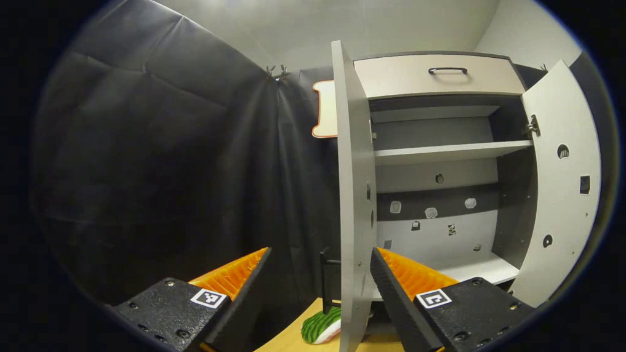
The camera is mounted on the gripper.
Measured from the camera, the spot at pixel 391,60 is 42 cm away.
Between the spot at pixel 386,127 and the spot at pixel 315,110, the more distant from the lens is the spot at pixel 315,110.
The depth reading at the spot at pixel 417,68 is 39 cm.
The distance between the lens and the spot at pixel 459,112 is 49 cm.
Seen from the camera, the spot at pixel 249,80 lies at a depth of 73 cm.
